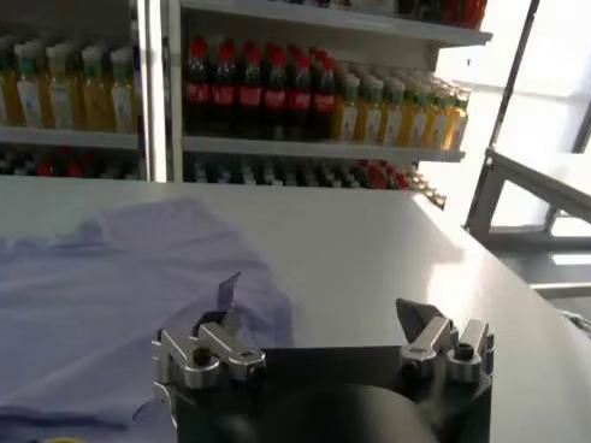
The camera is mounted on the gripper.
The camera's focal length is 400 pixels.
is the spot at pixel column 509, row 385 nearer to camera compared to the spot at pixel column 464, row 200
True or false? True.
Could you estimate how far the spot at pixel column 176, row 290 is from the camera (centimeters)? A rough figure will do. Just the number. 38
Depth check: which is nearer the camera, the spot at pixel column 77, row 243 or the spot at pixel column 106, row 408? spot at pixel column 106, row 408
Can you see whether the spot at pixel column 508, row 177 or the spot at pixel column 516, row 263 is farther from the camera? spot at pixel column 516, row 263
